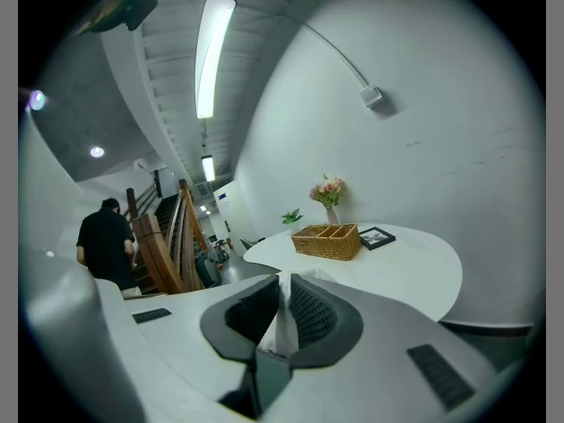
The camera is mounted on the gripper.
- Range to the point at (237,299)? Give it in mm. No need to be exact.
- 64 mm
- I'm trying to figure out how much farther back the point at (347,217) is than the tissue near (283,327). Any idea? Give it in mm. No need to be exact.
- 697 mm
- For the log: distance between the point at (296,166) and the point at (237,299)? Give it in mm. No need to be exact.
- 1086 mm
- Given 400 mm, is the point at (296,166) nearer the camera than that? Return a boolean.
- false
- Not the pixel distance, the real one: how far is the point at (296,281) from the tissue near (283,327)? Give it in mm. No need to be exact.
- 50 mm
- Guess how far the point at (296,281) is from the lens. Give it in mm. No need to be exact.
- 96 mm
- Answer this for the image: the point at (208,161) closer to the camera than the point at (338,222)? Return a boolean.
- false
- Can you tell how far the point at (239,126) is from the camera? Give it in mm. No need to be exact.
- 1831 mm
